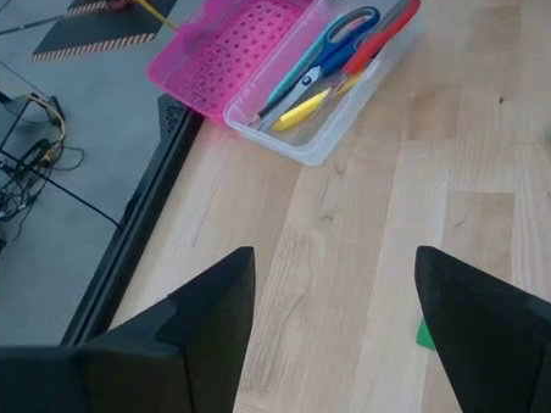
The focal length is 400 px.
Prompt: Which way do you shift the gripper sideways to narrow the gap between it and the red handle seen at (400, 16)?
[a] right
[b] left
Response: [a]

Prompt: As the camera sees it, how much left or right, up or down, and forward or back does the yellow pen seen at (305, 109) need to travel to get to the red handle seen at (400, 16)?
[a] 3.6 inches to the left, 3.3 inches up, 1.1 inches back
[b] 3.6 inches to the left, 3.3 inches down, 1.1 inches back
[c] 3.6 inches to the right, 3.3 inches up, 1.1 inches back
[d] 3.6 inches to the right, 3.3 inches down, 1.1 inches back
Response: [c]

